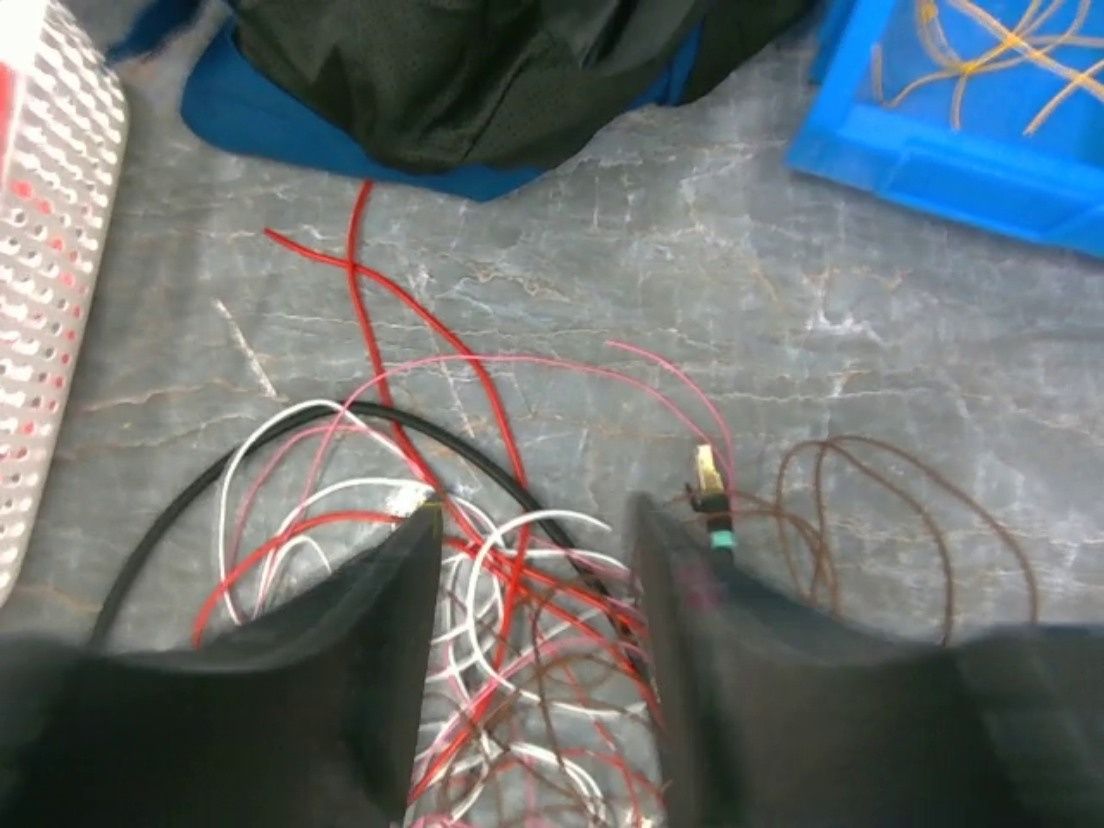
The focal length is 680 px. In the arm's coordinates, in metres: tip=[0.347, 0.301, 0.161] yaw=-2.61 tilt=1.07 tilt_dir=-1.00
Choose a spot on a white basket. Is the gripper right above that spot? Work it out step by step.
White basket: pixel (62, 107)
Going straight down, the gripper lands at: (567, 531)
Gap right in the picture ≈ -0.203 m
Gap up in the picture ≈ 0.173 m
Picture right, in the arm's axes = (cos(yaw), sin(yaw)) = (cos(-2.61), sin(-2.61)) = (-0.862, -0.507)
Picture up, in the arm's axes = (-sin(yaw), cos(yaw)) = (0.507, -0.862)
Move = gap right × picture right + gap up × picture up = -0.203 × (-0.862, -0.507) + 0.173 × (0.507, -0.862) = (0.263, -0.046) m
New position = tip + move = (0.347, 0.301) + (0.263, -0.046) = (0.610, 0.255) m
Distance to move = √(0.263² + (-0.046)²) = 0.267 m
Lined up (within 0.02 m)? 0.267 ≥ 0.02, so no
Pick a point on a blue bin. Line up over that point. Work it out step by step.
Blue bin: pixel (1032, 188)
Going straight down, the gripper lands at: (567, 531)
Gap right in the picture ≈ 0.179 m
Gap up in the picture ≈ 0.123 m
Picture right, in the arm's axes = (cos(yaw), sin(yaw)) = (cos(-2.61), sin(-2.61)) = (-0.862, -0.507)
Picture up, in the arm's axes = (-sin(yaw), cos(yaw)) = (0.507, -0.862)
Move = gap right × picture right + gap up × picture up = 0.179 × (-0.862, -0.507) + 0.123 × (0.507, -0.862) = (-0.092, -0.197) m
New position = tip + move = (0.347, 0.301) + (-0.092, -0.197) = (0.255, 0.104) m
Distance to move = √((-0.092)² + (-0.197)²) = 0.217 m
Lined up before moving (within 0.02 m)? 0.217 ≥ 0.02, so no
